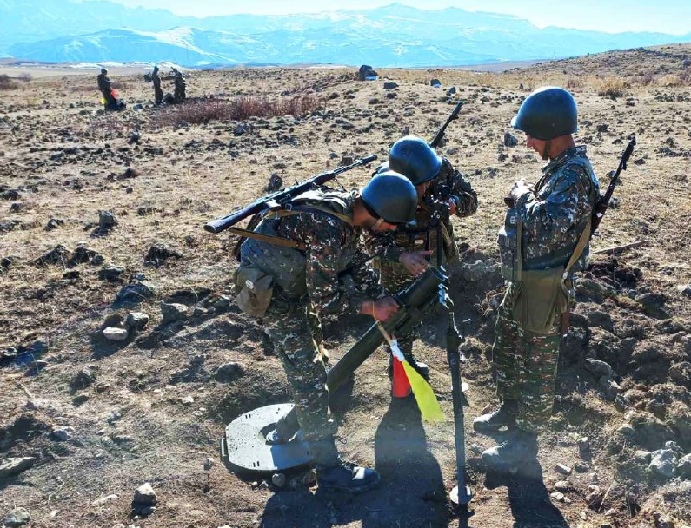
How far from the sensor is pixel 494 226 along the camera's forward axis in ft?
22.2

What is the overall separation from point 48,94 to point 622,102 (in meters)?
27.2

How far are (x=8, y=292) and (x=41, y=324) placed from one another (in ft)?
3.01

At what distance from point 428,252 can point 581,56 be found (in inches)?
2335

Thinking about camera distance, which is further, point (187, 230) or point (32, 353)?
point (187, 230)

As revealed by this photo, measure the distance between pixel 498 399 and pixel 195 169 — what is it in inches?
324

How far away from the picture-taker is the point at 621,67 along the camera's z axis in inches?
1516

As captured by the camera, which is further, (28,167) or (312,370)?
(28,167)

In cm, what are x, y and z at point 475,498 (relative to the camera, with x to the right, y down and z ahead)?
(79, 144, 351)

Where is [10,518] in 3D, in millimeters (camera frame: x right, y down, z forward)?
(-1992, 1513, 3418)

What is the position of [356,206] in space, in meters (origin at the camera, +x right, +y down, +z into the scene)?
(0.06, -0.32, 3.19)

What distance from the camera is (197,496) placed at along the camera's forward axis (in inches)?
143

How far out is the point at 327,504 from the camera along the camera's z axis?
3518mm

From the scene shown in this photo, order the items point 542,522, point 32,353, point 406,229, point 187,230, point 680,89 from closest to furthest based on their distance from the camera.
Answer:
point 542,522
point 406,229
point 32,353
point 187,230
point 680,89

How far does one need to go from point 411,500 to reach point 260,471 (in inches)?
39.3

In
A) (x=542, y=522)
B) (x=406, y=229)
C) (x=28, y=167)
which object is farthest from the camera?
(x=28, y=167)

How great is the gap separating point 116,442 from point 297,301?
5.80ft

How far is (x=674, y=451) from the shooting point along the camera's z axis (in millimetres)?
3648

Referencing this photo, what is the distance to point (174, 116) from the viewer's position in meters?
17.7

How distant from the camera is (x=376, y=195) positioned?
120 inches

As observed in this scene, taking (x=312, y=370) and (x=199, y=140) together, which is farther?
(x=199, y=140)

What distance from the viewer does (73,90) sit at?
3352cm

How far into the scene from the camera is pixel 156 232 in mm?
7404
